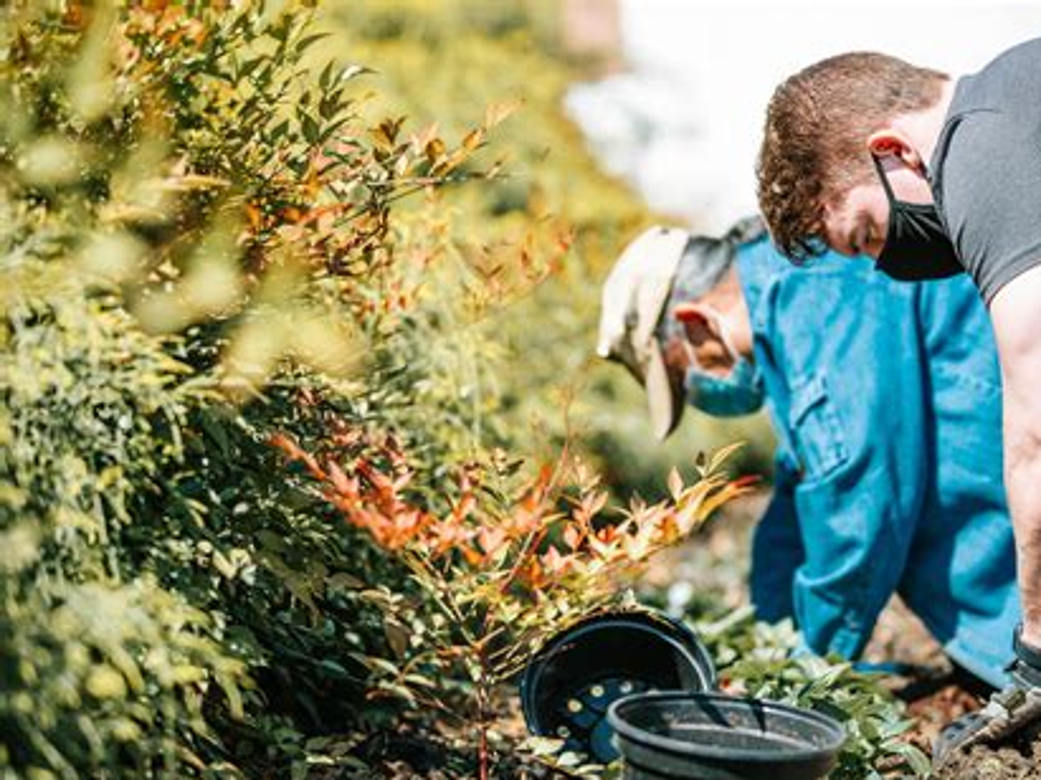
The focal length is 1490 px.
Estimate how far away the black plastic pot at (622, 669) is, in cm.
285.2
